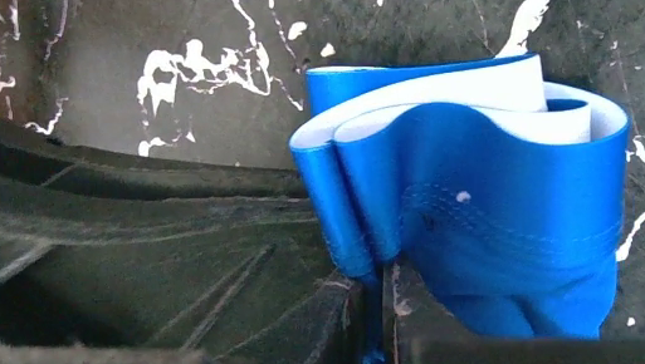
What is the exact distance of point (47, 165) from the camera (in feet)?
0.43

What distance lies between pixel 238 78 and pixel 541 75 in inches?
3.87

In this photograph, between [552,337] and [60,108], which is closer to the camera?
[552,337]

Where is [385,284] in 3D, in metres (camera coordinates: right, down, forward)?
(0.014, 0.023, 0.119)

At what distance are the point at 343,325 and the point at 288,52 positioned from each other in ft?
0.32

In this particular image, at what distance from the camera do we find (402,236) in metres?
0.12

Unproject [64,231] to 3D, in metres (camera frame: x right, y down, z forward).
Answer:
(-0.047, 0.009, 0.108)

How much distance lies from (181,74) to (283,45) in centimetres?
4.7

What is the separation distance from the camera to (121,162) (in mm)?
144

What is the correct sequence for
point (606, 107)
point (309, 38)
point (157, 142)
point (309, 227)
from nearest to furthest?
point (606, 107) < point (309, 227) < point (309, 38) < point (157, 142)

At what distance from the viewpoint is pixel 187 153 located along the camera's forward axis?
21.2 cm

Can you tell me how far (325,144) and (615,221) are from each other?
6.6cm

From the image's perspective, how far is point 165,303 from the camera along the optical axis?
0.427 ft

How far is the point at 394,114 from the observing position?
0.12 metres

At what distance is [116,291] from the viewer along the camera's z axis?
12.4 centimetres

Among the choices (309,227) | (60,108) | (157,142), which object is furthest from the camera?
(60,108)

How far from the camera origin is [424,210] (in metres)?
0.12

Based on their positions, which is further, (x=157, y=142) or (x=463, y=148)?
(x=157, y=142)

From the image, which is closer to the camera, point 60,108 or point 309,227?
point 309,227

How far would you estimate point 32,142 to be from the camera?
13.6 centimetres

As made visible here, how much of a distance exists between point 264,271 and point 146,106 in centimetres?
10.6

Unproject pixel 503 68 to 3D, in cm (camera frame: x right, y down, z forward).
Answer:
(4.0, -2.5, 11.6)
